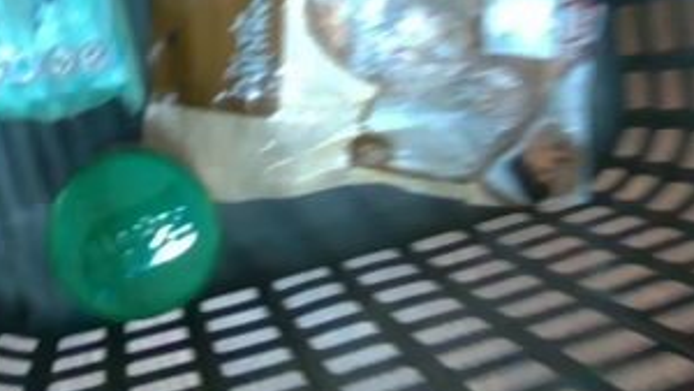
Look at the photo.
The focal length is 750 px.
The distance from the camera to the spot at pixel (292, 216) is 383 millimetres.
Measured from the camera, the spot at pixel (163, 12) is 351 millimetres away.
The z-distance from the camera to the spot at pixel (84, 75) is 334 millimetres.
When the spot at pixel (403, 72) and the spot at pixel (595, 366) are compared by camera distance, the farther is the spot at pixel (403, 72).
